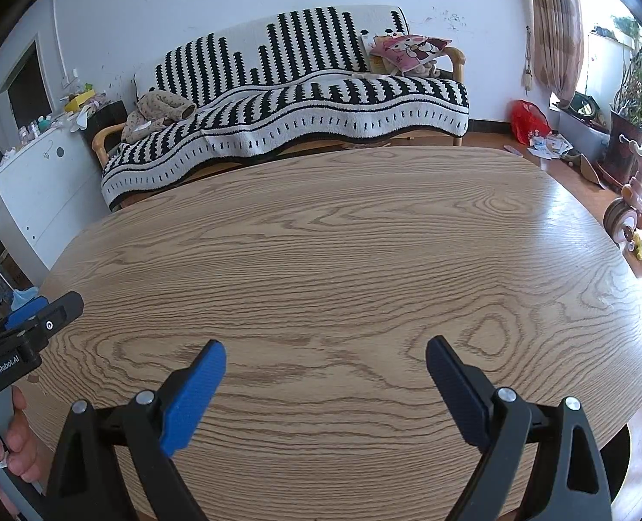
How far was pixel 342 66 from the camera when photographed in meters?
1.09

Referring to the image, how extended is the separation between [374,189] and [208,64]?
1.38 metres

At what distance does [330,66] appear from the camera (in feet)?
3.58

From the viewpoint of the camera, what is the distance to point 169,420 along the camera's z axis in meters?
0.06

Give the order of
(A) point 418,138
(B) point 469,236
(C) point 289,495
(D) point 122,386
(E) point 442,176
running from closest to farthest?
(C) point 289,495
(D) point 122,386
(B) point 469,236
(E) point 442,176
(A) point 418,138

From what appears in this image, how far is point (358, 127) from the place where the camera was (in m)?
0.86

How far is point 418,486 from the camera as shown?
116 millimetres

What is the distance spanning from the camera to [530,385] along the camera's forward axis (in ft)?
0.47

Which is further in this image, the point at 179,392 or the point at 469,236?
the point at 469,236

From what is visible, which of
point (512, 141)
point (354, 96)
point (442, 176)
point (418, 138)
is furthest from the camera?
point (512, 141)

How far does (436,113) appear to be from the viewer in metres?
0.83

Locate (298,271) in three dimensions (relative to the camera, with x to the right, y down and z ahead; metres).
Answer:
(-0.023, 0.011, 0.268)

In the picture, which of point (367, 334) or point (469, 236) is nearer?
point (367, 334)

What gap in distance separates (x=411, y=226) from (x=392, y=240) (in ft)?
0.11

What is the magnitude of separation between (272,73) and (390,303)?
1.37 metres

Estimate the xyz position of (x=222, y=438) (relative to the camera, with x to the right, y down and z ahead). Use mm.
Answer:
(-76, 135, 158)

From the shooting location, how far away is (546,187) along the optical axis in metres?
0.32

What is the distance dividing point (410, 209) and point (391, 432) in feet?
0.82

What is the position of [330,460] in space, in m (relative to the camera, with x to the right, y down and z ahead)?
(0.006, 0.135, 0.142)

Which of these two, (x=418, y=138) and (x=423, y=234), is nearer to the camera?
(x=423, y=234)

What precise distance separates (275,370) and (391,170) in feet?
1.08

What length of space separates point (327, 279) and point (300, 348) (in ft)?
0.24

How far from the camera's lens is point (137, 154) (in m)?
0.85
